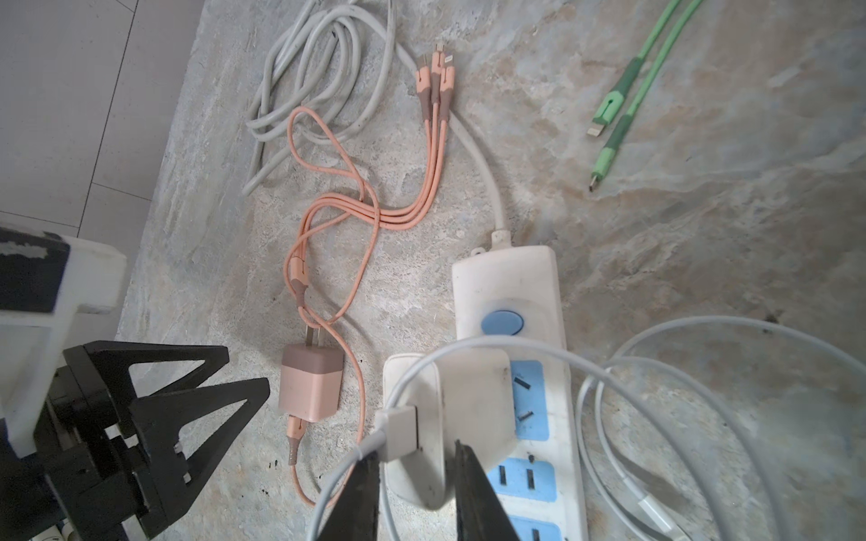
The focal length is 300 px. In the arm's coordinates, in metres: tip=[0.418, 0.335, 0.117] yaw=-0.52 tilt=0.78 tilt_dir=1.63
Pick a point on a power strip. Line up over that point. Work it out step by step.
Power strip: pixel (506, 282)
Going straight down, the gripper lands at: (413, 465)
Error right in the image: about 0.018 m
Error up in the image: about 0.063 m
Image right, in the arm's axes = (cos(yaw), sin(yaw)) = (cos(-0.52), sin(-0.52)) = (0.868, -0.497)
Image up, in the arm's axes = (-sin(yaw), cos(yaw)) = (0.497, 0.868)
Move = error right * image right + error up * image up = 0.018 * (0.868, -0.497) + 0.063 * (0.497, 0.868) = (0.047, 0.046) m
Target = tip + move = (0.418, 0.335) + (0.047, 0.046) = (0.465, 0.381) m
Distance to move = sqrt(0.047^2 + 0.046^2) = 0.066 m
Lined up before the move (within 0.02 m)? 0.066 >= 0.02, so no
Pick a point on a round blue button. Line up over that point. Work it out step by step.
Round blue button: pixel (503, 322)
Going straight down, the gripper lands at: (413, 465)
Error right in the image: about 0.016 m
Error up in the image: about 0.045 m
Image right, in the arm's axes = (cos(yaw), sin(yaw)) = (cos(-0.52), sin(-0.52)) = (0.868, -0.497)
Image up, in the arm's axes = (-sin(yaw), cos(yaw)) = (0.497, 0.868)
Move = error right * image right + error up * image up = 0.016 * (0.868, -0.497) + 0.045 * (0.497, 0.868) = (0.036, 0.031) m
Target = tip + move = (0.418, 0.335) + (0.036, 0.031) = (0.454, 0.366) m
Distance to move = sqrt(0.036^2 + 0.031^2) = 0.048 m
Lined up before the move (within 0.02 m)? 0.048 >= 0.02, so no
